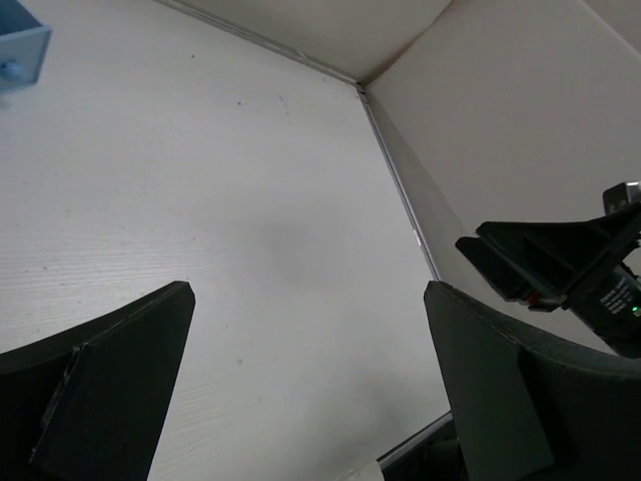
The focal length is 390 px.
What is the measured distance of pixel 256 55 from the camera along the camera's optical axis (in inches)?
27.52

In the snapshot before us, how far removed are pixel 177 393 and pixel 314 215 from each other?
1.087ft

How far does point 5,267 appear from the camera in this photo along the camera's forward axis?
0.320 metres

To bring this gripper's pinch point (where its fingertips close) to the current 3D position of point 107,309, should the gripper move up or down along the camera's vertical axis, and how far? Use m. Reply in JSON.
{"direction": "down", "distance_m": 0.042}

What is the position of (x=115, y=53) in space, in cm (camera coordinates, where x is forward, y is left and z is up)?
(48.9, 26.2, 24.3)

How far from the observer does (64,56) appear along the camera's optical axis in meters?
0.440

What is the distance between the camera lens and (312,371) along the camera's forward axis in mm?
484

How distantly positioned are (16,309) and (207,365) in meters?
0.171

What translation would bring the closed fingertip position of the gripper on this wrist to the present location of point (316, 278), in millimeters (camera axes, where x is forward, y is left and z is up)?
(408, 3, -29)

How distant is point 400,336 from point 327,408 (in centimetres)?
20.0

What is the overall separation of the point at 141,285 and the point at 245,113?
0.334 m

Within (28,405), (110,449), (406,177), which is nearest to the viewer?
(28,405)

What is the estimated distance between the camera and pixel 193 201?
473 mm

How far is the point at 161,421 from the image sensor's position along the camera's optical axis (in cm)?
12.2

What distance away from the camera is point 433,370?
2.127 ft

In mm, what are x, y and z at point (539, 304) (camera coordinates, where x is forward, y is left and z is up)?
(361, -201, -54)

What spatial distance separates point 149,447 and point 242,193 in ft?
1.450

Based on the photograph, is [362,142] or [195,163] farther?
[362,142]

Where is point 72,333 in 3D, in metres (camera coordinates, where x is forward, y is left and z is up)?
(0.094, 0.061, -0.021)

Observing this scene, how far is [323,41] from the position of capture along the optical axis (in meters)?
0.829

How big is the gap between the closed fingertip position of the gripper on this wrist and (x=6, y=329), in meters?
0.292

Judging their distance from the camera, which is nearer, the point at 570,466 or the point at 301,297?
the point at 570,466

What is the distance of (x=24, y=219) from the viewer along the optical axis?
1.128 ft

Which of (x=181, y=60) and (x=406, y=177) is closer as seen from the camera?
(x=181, y=60)

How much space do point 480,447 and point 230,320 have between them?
368 millimetres

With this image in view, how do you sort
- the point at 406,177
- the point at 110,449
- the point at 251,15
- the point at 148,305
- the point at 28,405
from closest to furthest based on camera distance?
1. the point at 28,405
2. the point at 110,449
3. the point at 148,305
4. the point at 251,15
5. the point at 406,177

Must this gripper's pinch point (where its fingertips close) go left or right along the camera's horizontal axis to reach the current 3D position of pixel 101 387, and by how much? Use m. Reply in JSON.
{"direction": "left", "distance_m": 0.045}
